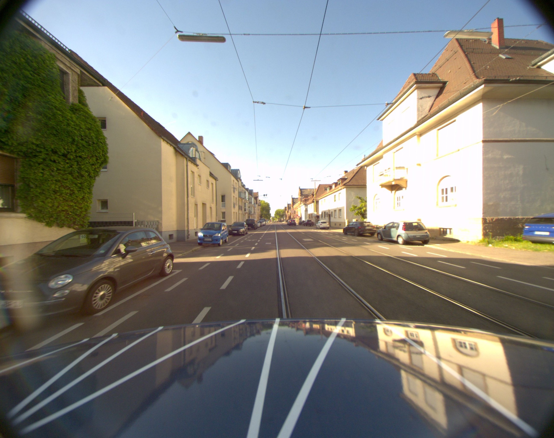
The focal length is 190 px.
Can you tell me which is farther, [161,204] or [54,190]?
[161,204]

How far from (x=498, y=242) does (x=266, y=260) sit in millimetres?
12887

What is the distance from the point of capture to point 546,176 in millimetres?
10751

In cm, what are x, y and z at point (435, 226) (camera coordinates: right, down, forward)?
(1114, 38, 1377)

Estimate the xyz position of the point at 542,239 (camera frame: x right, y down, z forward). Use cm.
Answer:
(1195, 81, 879)

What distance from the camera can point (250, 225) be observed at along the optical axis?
32604mm

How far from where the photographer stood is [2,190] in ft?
16.9

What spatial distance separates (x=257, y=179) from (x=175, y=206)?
63.9 feet

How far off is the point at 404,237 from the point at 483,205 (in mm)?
4265

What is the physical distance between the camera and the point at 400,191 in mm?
17449

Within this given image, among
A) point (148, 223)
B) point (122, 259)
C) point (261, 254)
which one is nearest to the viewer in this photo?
point (122, 259)

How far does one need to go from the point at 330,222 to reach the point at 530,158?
101 feet

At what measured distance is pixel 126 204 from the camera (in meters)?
12.8

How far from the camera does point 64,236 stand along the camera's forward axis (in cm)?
654

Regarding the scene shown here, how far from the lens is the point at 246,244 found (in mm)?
13550

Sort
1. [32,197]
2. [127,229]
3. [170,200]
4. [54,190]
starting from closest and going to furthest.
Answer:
1. [32,197]
2. [54,190]
3. [127,229]
4. [170,200]

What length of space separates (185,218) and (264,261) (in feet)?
32.0

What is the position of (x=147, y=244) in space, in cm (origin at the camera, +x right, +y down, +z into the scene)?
(-342, 61, 510)

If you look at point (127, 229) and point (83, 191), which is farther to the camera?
point (127, 229)

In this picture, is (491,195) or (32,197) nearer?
(32,197)

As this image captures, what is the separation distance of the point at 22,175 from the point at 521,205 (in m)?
21.2

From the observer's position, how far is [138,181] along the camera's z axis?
42.0 feet

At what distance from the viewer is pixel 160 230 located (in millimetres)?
12872
